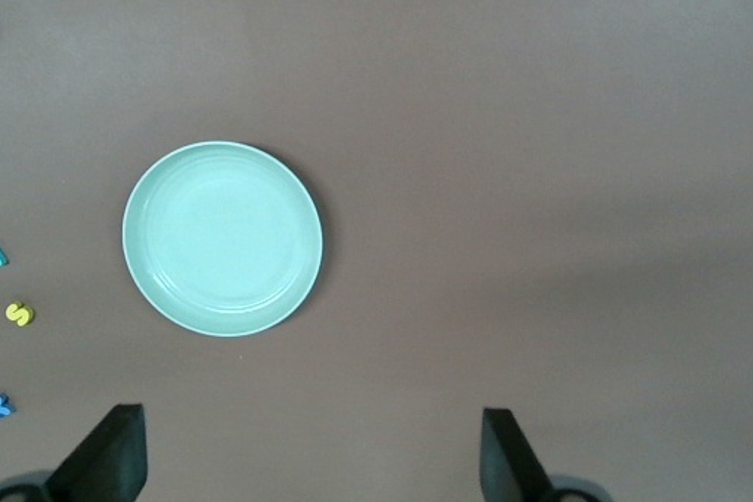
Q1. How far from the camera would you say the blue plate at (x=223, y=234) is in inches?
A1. About 22.9 inches

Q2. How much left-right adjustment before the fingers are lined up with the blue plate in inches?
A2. Left: 4.7 inches

